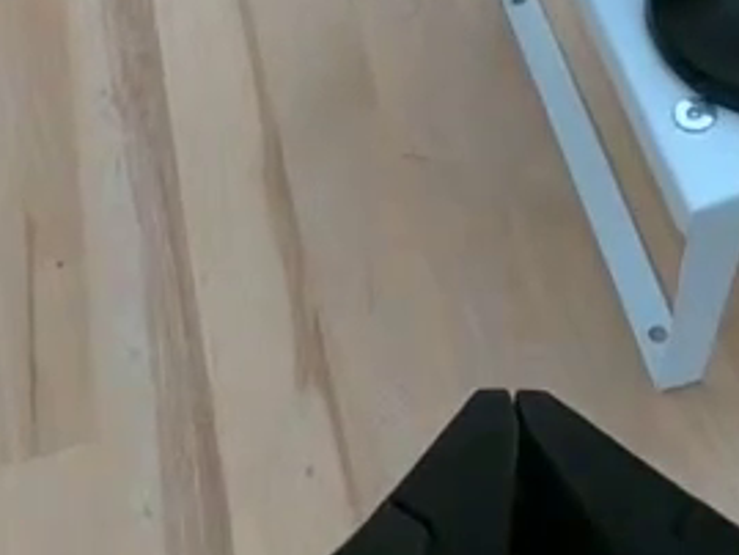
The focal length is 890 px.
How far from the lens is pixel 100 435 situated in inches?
13.85

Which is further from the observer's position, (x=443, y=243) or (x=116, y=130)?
(x=116, y=130)

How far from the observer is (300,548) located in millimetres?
314

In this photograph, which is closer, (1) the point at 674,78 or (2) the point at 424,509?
(2) the point at 424,509

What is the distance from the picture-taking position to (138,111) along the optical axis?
424mm

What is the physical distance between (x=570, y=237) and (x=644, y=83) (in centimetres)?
14.1

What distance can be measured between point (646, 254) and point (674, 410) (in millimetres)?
62

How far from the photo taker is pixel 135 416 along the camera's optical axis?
0.352 m

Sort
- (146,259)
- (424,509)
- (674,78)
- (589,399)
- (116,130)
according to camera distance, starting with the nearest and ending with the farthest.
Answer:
(424,509) < (674,78) < (589,399) < (146,259) < (116,130)

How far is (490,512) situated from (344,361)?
10.68 inches

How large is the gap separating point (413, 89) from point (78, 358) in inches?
7.16

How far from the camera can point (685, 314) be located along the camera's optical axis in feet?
0.824

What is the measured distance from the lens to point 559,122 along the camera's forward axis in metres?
0.366

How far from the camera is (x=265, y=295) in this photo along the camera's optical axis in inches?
14.29

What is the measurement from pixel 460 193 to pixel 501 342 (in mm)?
68

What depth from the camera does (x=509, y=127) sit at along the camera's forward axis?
0.372 m

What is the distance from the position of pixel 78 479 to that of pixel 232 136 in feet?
0.526

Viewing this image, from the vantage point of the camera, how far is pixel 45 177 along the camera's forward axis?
1.373 ft

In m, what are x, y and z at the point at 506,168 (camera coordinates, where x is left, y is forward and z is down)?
(-0.057, 0.364, -0.045)

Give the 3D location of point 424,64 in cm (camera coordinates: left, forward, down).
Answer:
(-2.5, 39.8, -9.5)

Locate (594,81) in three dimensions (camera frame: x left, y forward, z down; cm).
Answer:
(-9.6, 37.4, -8.4)

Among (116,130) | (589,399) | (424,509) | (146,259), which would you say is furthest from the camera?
(116,130)

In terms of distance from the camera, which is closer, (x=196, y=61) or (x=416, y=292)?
(x=416, y=292)
